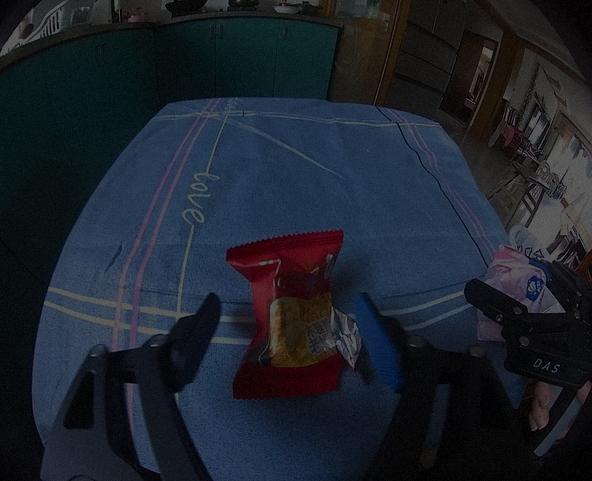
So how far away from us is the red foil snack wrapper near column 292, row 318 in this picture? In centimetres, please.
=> 10.4cm
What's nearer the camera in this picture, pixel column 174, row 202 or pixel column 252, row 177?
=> pixel column 174, row 202
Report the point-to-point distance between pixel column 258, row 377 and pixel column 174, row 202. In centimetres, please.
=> 15.7cm
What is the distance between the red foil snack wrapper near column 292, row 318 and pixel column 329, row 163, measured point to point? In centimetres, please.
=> 19.0cm
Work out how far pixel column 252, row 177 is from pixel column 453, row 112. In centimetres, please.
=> 529.8cm
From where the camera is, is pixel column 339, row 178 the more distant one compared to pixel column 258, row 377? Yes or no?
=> yes
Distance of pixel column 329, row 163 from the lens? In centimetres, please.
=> 24.3cm
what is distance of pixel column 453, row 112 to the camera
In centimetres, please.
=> 324.1cm
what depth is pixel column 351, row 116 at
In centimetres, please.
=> 35.7cm
